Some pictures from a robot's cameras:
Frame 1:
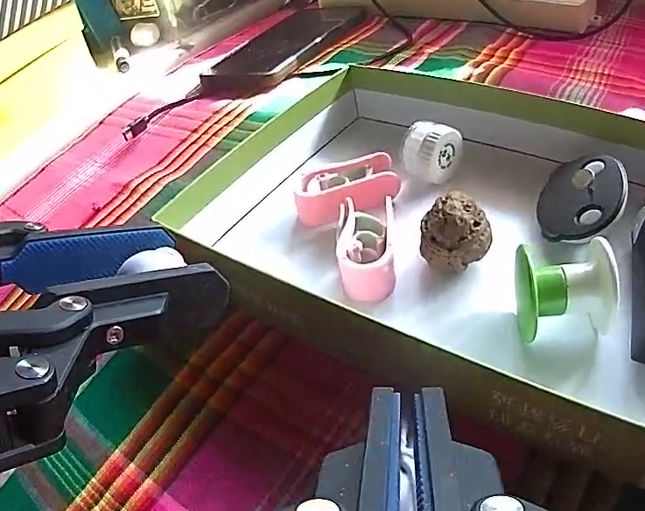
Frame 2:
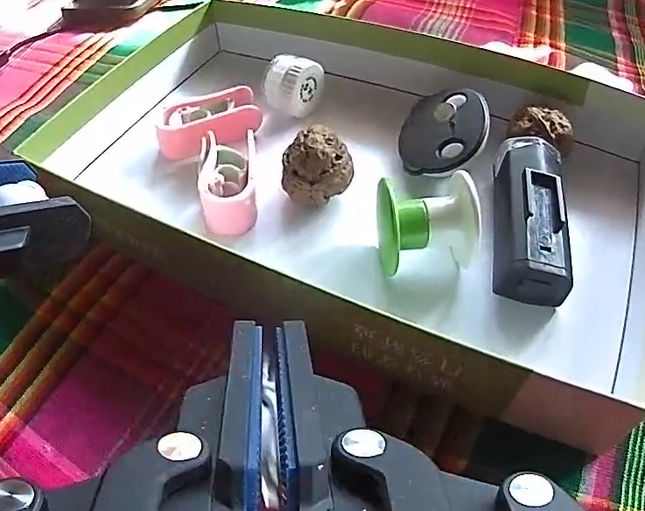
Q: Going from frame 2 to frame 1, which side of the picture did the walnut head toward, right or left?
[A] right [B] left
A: [A]
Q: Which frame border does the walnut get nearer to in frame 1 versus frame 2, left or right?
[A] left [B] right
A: [B]
